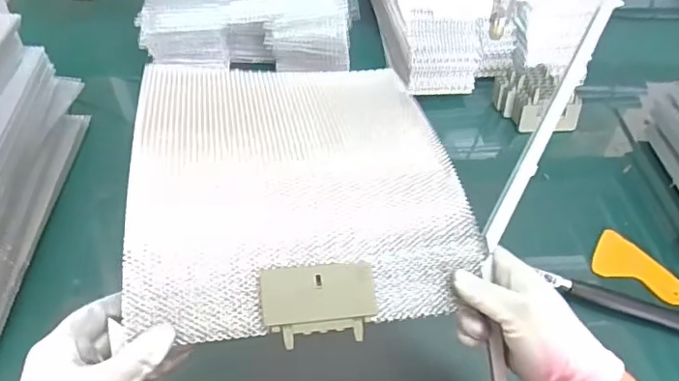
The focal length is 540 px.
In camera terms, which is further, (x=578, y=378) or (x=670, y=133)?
(x=670, y=133)

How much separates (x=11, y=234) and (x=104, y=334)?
0.752 feet

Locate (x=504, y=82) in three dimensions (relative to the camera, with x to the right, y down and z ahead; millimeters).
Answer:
(235, -154, 774)

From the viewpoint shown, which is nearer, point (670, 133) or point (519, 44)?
point (670, 133)

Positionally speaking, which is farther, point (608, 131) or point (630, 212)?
point (608, 131)

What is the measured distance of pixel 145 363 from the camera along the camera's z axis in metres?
0.354

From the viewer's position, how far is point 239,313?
39.1cm

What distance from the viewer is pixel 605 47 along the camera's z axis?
1.370 metres

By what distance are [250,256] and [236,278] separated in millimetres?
19

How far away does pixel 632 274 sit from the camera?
61.3 centimetres

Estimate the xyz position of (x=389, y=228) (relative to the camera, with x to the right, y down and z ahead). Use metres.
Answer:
(0.041, 0.031, 0.442)

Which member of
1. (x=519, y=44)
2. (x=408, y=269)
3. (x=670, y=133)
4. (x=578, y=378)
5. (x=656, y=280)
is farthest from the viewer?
(x=519, y=44)

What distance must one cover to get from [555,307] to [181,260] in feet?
0.912

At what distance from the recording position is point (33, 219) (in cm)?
56.4

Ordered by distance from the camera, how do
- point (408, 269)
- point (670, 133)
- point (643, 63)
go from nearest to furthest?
point (408, 269)
point (670, 133)
point (643, 63)

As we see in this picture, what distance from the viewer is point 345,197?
1.557 ft

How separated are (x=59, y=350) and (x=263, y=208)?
0.590 feet

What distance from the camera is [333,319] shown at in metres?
0.400

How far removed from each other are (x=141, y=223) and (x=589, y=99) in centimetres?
133.8

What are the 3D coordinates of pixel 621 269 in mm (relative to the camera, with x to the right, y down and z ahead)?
(320, 89, 616)

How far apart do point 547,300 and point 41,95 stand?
557 millimetres

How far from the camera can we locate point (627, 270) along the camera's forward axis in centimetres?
61.4

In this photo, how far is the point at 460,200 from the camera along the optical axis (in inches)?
18.33
